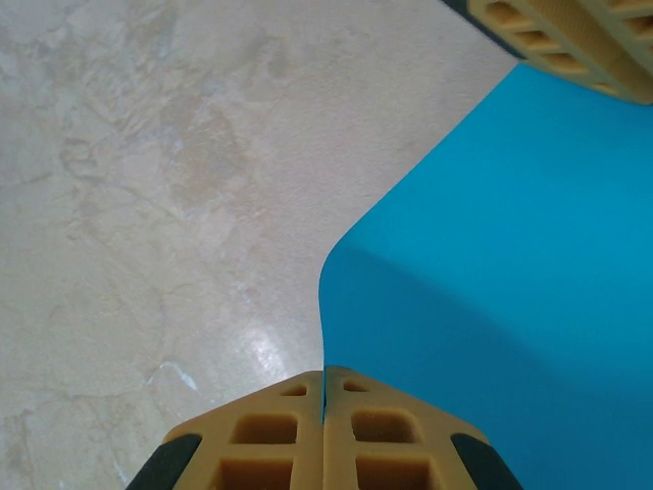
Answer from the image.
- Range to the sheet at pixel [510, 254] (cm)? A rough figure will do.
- It's about 11 cm away.
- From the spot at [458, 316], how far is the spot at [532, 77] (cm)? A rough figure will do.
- Close to 8 cm.
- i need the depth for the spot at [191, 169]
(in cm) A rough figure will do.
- The spot at [191, 169] sits about 18 cm away.
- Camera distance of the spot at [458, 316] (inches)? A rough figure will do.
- Somewhere near 5 in.
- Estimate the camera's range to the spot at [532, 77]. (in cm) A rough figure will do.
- I'd estimate 12 cm.
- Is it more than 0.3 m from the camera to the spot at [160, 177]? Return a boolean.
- false
